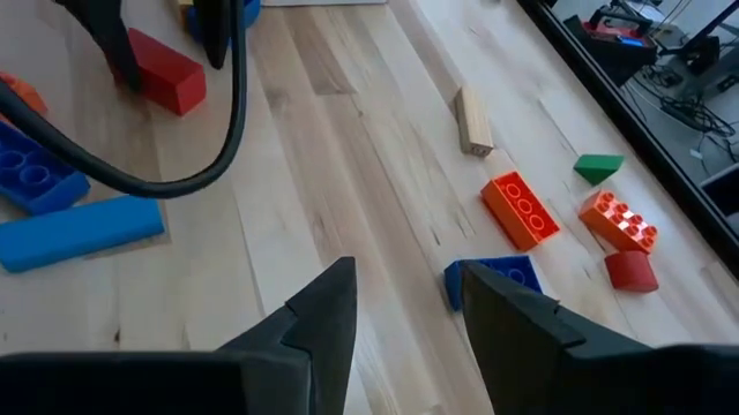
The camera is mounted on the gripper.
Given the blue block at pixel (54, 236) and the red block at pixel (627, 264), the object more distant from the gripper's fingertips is the red block.
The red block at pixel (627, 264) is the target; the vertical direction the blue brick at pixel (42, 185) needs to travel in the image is down.
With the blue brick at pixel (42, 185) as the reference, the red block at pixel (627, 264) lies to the right in the picture.
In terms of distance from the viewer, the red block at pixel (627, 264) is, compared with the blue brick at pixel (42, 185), farther.
